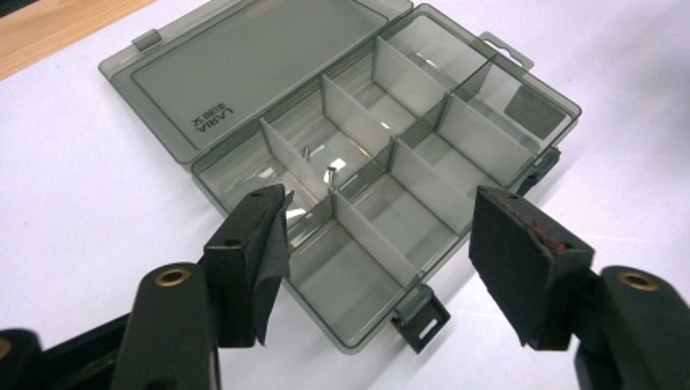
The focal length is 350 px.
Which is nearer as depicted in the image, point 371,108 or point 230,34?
point 371,108

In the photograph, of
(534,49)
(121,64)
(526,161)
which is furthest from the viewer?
(534,49)

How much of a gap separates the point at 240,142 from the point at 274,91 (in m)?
0.07

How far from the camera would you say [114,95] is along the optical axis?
0.26m

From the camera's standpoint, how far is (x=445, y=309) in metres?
0.18

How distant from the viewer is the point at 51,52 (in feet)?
0.98

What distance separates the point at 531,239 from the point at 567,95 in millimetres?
252

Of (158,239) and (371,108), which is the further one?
(371,108)

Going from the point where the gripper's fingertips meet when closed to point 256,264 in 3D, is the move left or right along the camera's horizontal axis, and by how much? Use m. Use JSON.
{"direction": "left", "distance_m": 0.029}

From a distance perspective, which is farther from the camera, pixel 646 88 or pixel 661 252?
pixel 646 88

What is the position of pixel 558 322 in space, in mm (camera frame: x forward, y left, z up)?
(71, -43, -26)

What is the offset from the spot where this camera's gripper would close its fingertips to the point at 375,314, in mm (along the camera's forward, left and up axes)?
(88, -7, -60)

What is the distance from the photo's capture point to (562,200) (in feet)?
0.77

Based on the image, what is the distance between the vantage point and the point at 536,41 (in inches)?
11.52

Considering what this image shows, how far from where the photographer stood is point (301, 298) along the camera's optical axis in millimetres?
169

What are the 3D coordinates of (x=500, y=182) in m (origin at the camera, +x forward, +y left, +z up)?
(0.234, -0.103, 0.009)

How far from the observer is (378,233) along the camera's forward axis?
0.18 metres

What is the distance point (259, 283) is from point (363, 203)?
6.02 inches

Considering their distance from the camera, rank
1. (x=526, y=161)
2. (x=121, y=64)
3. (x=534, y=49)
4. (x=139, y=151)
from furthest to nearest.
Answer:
1. (x=534, y=49)
2. (x=121, y=64)
3. (x=139, y=151)
4. (x=526, y=161)

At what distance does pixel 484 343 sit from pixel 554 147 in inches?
4.79

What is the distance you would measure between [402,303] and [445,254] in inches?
1.29

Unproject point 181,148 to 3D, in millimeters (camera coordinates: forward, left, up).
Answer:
(224, 104, 30)

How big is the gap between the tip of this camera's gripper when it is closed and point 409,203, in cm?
12.0

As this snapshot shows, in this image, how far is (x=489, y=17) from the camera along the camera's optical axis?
0.30 meters

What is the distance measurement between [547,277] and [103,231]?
24.2 cm

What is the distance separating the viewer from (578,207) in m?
0.23

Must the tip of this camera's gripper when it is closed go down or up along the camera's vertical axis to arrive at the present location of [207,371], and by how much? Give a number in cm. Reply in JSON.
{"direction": "down", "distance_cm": 1.7}
